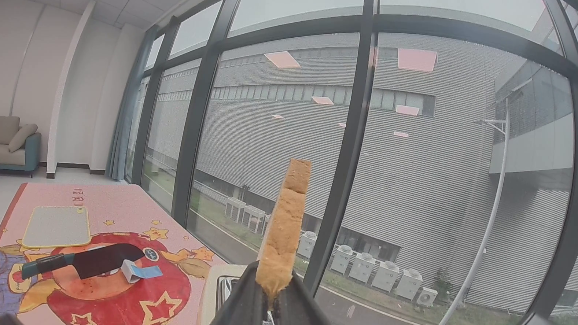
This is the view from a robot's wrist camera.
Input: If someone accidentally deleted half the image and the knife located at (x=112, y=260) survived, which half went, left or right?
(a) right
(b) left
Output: (a)
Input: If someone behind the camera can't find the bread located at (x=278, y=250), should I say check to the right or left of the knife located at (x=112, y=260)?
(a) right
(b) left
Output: (a)
